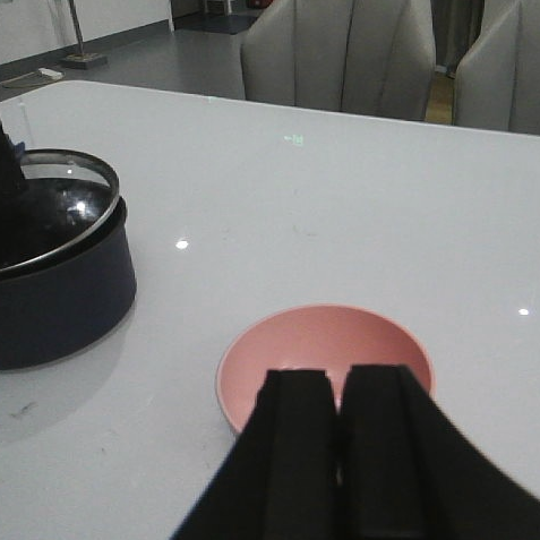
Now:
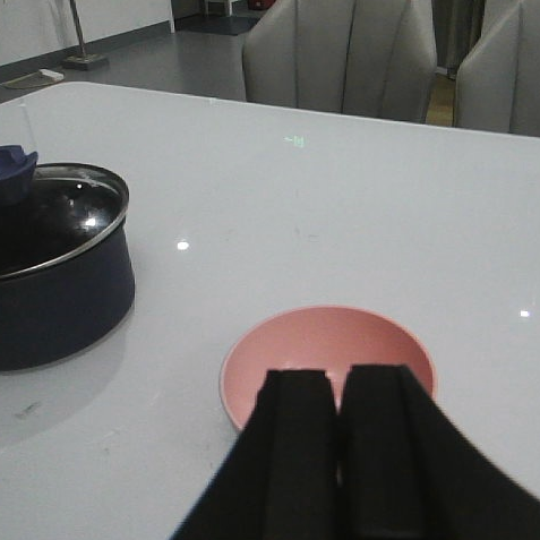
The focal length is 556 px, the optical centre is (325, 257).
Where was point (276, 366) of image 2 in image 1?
[275, 366]
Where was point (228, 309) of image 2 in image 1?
[226, 308]
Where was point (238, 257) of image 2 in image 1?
[236, 256]
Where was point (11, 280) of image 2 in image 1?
[8, 279]
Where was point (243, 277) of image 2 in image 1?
[242, 276]
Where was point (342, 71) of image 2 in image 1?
[341, 70]
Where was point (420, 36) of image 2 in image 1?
[419, 35]
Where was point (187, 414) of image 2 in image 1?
[185, 414]
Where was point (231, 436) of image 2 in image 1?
[228, 437]
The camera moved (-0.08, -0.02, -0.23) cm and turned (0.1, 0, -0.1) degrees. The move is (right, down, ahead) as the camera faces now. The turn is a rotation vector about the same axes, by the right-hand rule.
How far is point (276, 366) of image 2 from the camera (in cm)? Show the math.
In image 1: (275, 366)
Lens distortion: small
With the camera's turn undone = (275, 366) rotated by (-0.1, 0, 0.1) degrees = (275, 367)
Disparity in x = 275 - 276 = -1 px, too small to triangulate
Estimated depth ≈ 39.7 cm
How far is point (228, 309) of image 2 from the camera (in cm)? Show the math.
In image 1: (226, 308)
Lens distortion: small
With the camera's turn undone = (226, 308) rotated by (-0.1, 0, 0.1) degrees = (226, 309)
Disparity in x = 226 - 228 = -2 px, too small to triangulate
Estimated depth ≈ 49.6 cm
